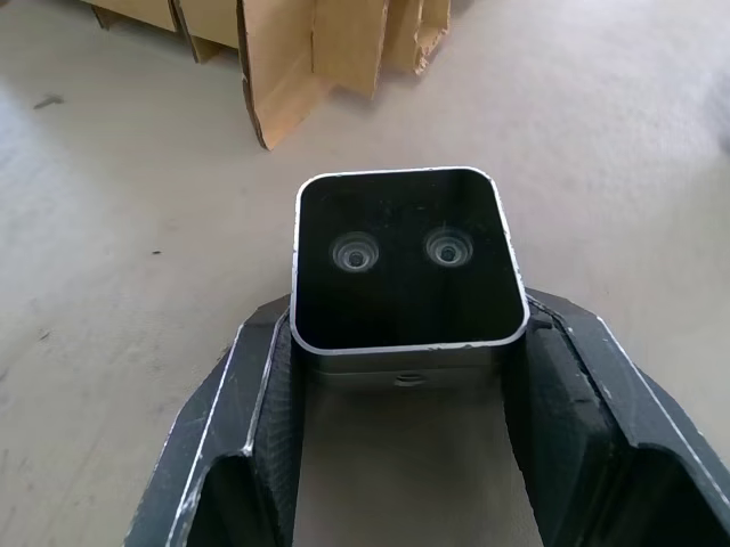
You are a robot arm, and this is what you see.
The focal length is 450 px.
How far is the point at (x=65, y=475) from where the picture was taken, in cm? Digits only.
8.4
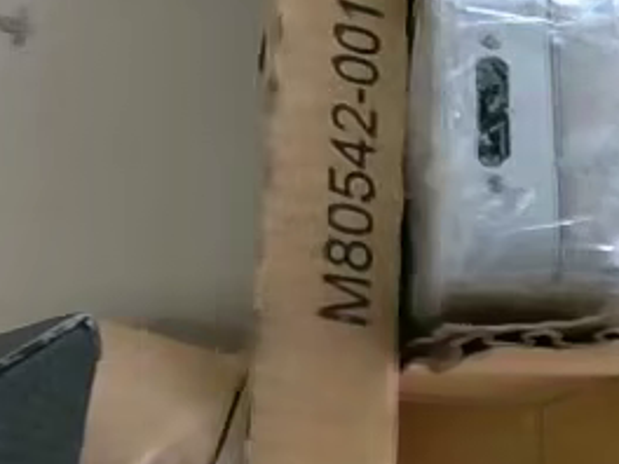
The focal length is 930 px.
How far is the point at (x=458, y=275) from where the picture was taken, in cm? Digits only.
10.1
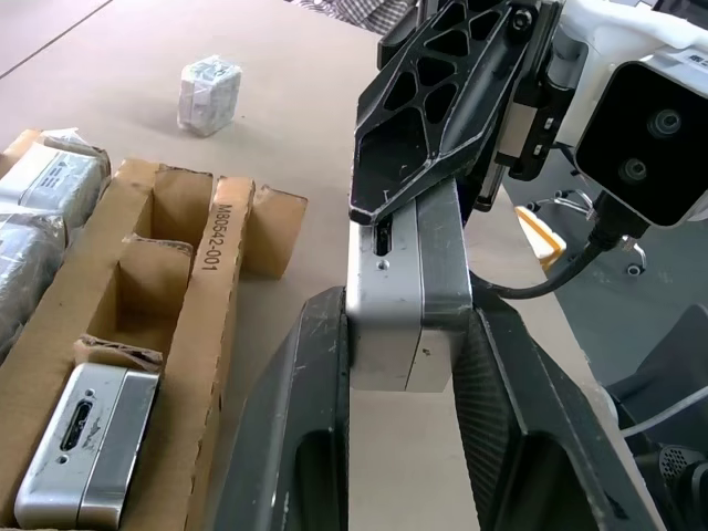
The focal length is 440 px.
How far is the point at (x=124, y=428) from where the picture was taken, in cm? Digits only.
11.4
